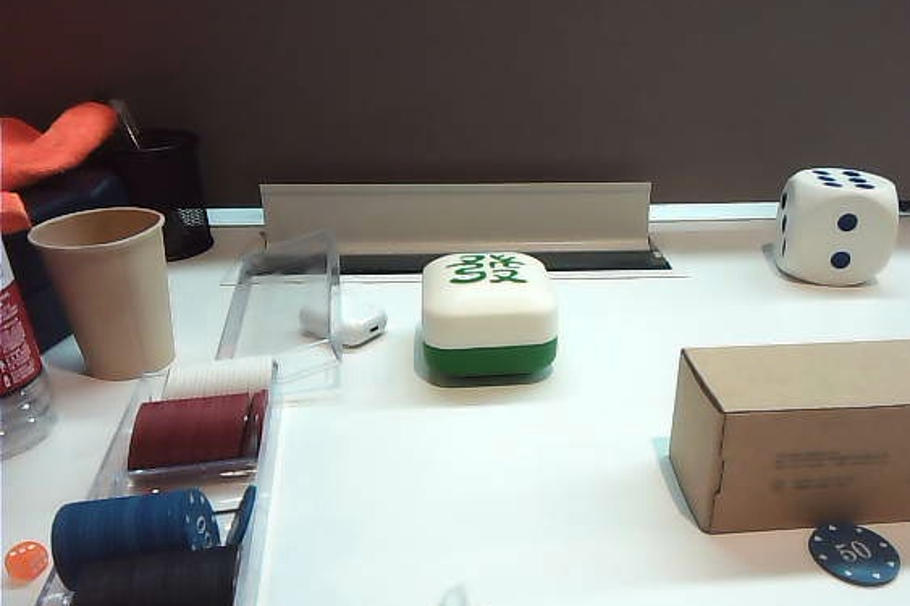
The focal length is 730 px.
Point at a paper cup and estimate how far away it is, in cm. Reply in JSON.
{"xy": [107, 288], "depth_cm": 43.8}
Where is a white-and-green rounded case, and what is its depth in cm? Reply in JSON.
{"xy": [488, 314], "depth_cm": 44.2}
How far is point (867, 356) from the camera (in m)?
0.366
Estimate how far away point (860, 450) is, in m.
0.334
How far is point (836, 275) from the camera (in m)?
0.614
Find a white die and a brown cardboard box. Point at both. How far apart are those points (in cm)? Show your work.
White die: at (836, 223), depth ~ 59.6 cm
Brown cardboard box: at (865, 430), depth ~ 33.0 cm
Difference in the image plane ~ 16.8 cm
Depth difference = 59.6 - 33.0 = 26.6 cm
Distance = sqrt(difference in the image plane**2 + depth difference**2) = sqrt(16.8**2 + 26.6**2) = 31.5 cm
